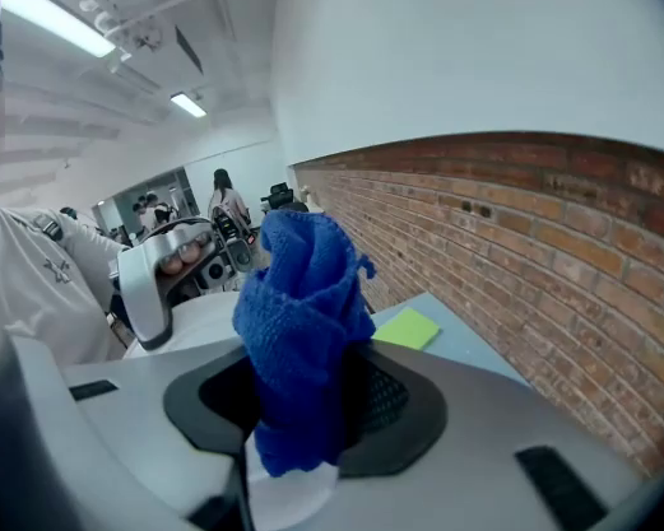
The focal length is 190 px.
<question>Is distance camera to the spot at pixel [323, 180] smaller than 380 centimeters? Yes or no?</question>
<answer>Yes</answer>
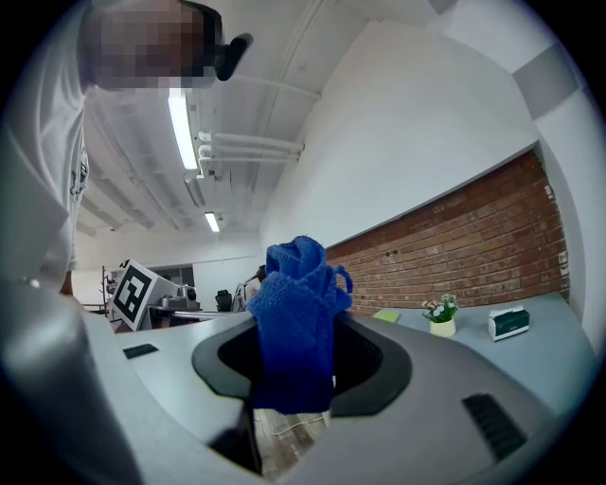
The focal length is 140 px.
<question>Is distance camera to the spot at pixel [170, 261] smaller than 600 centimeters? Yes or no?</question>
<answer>Yes</answer>
